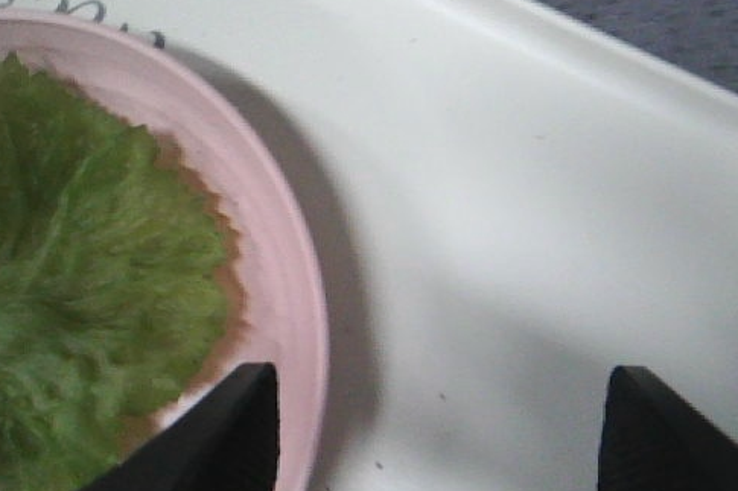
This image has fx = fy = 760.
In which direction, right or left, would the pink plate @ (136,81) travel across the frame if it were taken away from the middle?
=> left
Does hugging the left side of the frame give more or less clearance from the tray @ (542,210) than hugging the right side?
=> more
